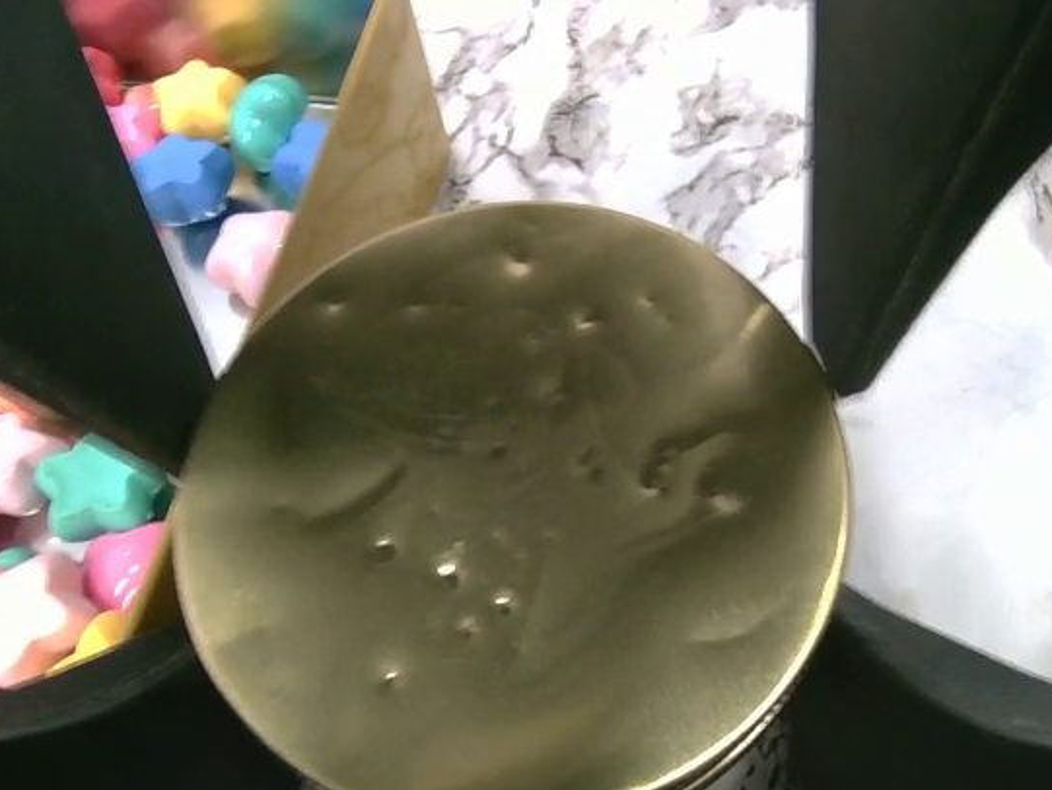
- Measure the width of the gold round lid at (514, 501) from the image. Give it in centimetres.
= 7.7
